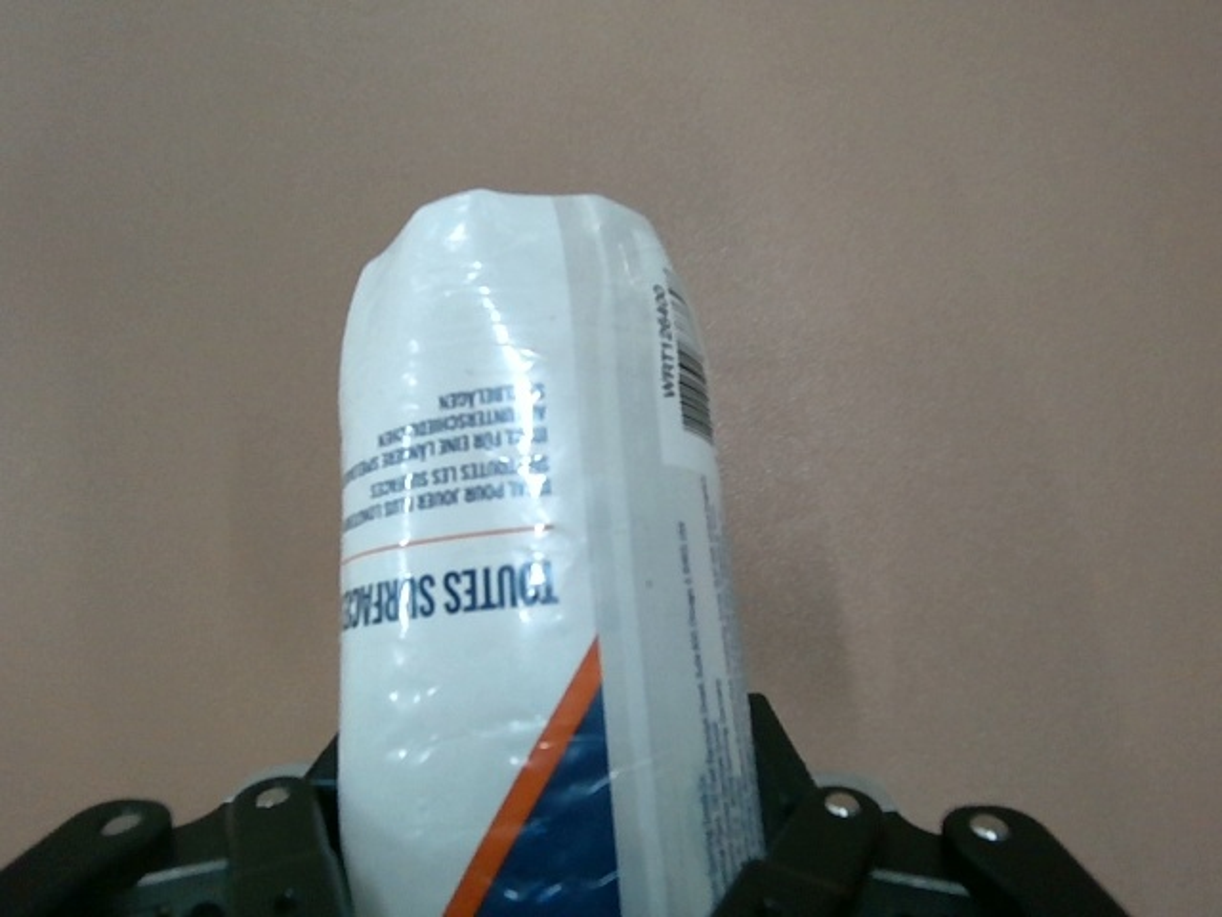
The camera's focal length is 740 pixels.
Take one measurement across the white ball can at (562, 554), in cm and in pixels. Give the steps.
True size ≈ 5.7 cm
Edge pixels: (342, 554), (726, 554)
Size in pixels = 726 − 342 = 384 px
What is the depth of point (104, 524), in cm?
19.7
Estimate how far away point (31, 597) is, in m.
0.195
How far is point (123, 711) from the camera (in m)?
0.184
